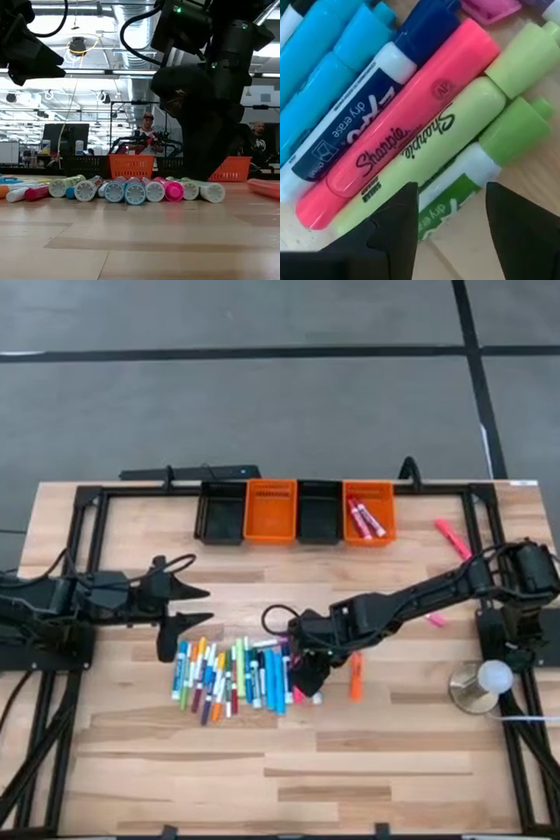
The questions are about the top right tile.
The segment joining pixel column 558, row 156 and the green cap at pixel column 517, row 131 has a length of 25 mm.
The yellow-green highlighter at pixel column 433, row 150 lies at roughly 110 mm from the camera.
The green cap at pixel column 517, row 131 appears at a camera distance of 101 mm.
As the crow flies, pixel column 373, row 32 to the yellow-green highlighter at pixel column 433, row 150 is 53 mm.
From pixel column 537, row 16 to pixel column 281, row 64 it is 108 mm.
